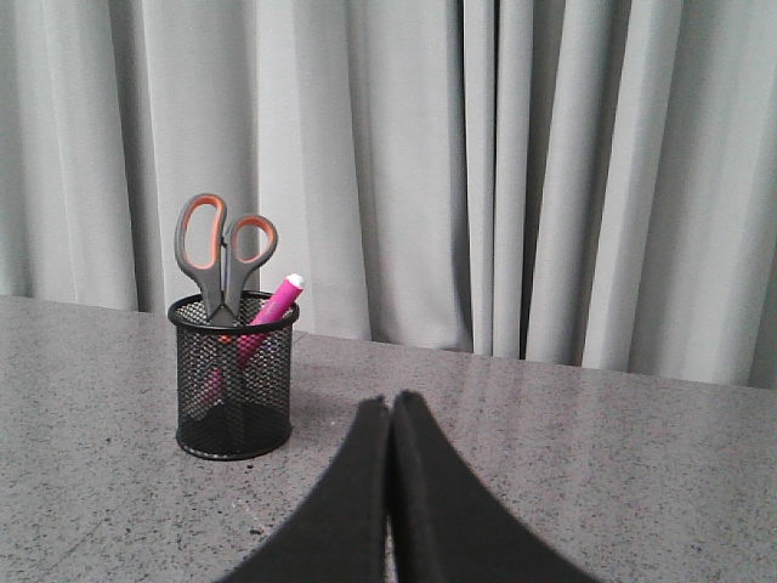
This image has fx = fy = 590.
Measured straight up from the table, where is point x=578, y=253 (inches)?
Its height is 4.2 in.

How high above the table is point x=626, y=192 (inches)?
Its height is 6.9 in.

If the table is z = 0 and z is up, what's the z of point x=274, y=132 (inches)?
It's 8.4 in up.

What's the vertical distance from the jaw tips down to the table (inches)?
The tips are 6.4 in up.

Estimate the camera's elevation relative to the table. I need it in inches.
The camera is at 8.7 in.

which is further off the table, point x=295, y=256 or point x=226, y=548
Point x=295, y=256 is higher.

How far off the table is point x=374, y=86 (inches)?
Its height is 10.5 in.

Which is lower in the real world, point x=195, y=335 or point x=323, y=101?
It's point x=195, y=335.

